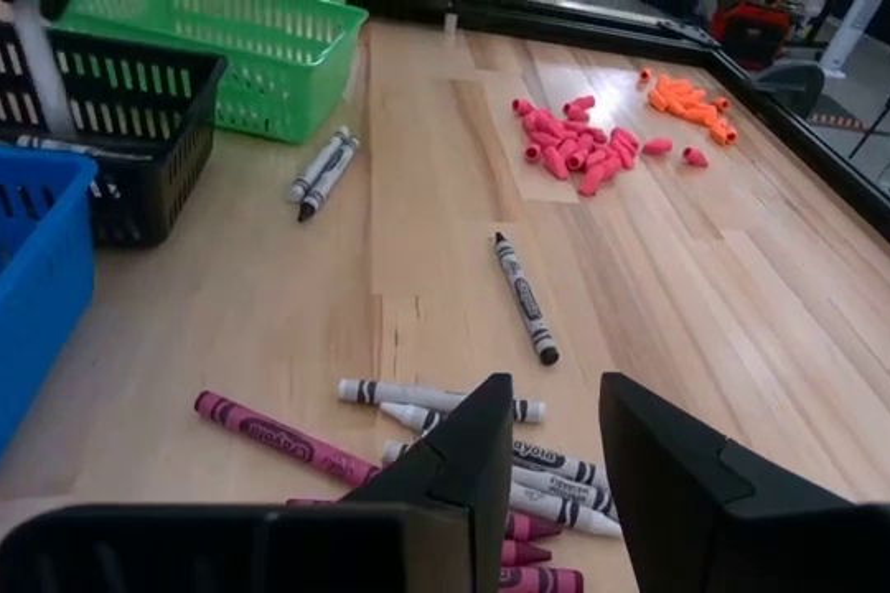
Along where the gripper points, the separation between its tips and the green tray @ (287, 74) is 9 in.
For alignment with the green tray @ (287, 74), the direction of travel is left.
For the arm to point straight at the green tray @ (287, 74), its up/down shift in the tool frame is 3 in up.
